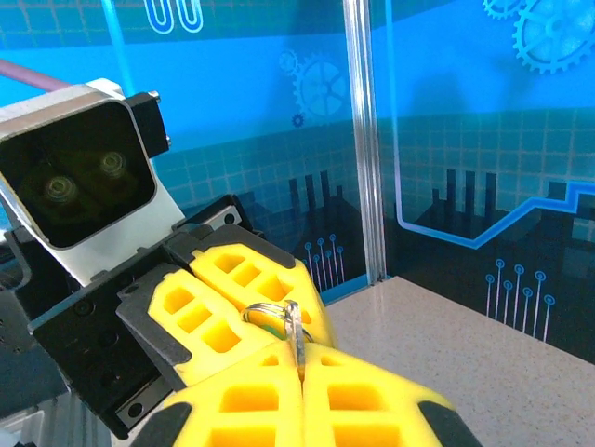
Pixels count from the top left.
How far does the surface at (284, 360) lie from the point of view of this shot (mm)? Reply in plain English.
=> The camera is 82 millimeters from the surface at (284, 360).
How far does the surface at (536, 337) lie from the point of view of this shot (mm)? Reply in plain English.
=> The camera is 657 millimeters from the surface at (536, 337).
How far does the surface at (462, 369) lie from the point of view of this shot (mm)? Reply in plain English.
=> The camera is 612 millimeters from the surface at (462, 369).
